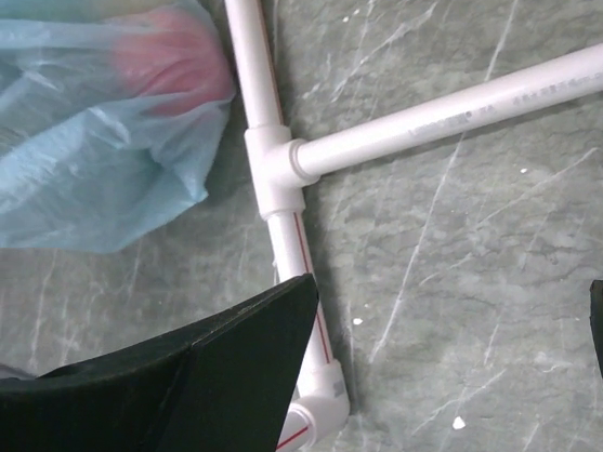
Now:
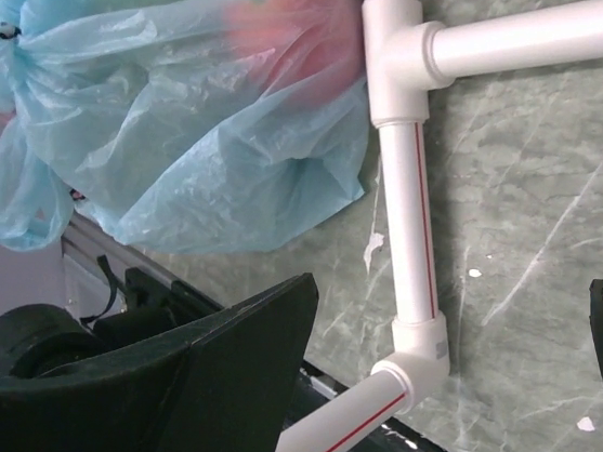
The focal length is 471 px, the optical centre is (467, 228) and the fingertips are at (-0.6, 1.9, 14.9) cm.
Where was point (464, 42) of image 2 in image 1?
[319, 150]
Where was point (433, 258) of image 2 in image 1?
[323, 316]
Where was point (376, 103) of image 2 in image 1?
[262, 200]
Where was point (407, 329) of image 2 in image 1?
[308, 375]
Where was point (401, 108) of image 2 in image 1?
[281, 203]
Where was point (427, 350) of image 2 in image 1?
[326, 390]
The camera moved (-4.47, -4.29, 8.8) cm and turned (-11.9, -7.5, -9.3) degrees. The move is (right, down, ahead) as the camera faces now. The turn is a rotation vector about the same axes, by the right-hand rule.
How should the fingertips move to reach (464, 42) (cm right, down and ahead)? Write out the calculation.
Match in image 1: (319, 150)
Lens distortion: small
Without the rotation = (319, 150) rotated by (11.9, 7.5, 9.3) degrees = (400, 30)
Shift in x = 400 - 464 = -64 px
Pixels from centre = 400 - 467 = -67 px
Depth = (focal length * move right - pixels from centre * move ahead) / shift = (471 * (-4.47) - (-67) * 8.8) / (-64) = (-2105.37 - (-589.6)) / (-64) = -1515.77 / (-64) = 23.7 cm
Right of the camera = (x - centre x) * depth / focal length = (464 - 467) * 23.7 / 471 = -0.2 cm
Down from the camera = (y - centre y) * depth / focal length = (42 - 228) * 23.7 / 471 = -9.4 cm
Offset = (right, down, depth) - fingertips = (-0.2, -9.4, 23.7) - (-0.6, 1.9, 14.9) = (0.4, -11.3, 8.8) cm
Would the fingertips close on that exact spot? no
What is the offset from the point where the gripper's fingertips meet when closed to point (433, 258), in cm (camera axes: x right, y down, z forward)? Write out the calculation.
Match in image 1: (323, 316)
Lens distortion: small
Without the rotation = (323, 316) rotated by (11.9, 7.5, 9.3) degrees = (386, 198)
Shift in y = 198 - 258 = -60 px
Pixels from centre = 198 - 228 = -30 px
Depth = (focal length * move down - pixels from centre * move ahead) / shift = (471 * (-4.29) - (-30) * 8.8) / (-60) = (-2020.59 - (-264)) / (-60) = -1756.59 / (-60) = 29.3 cm
Right of the camera = (x - centre x) * depth / focal length = (433 - 467) * 29.3 / 471 = -2.1 cm
Down from the camera = (y - centre y) * depth / focal length = (258 - 228) * 29.3 / 471 = 1.9 cm
Offset = (right, down, depth) - fingertips = (-2.1, 1.9, 29.3) - (-0.6, 1.9, 14.9) = (-1.5, 0.0, 14.4) cm
Would the fingertips close on that exact spot? no
